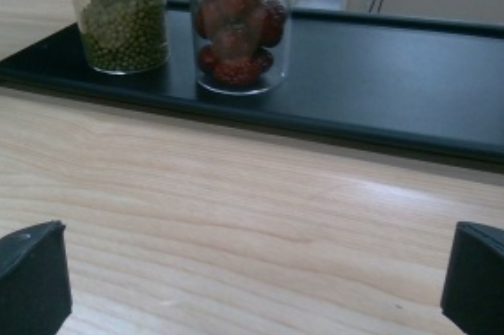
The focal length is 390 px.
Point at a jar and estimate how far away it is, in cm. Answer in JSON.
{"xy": [119, 18], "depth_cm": 25.3}
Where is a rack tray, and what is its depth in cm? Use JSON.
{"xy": [449, 89], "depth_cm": 24.7}
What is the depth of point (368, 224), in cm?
17.3
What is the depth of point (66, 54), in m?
0.31
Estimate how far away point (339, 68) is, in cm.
27.5
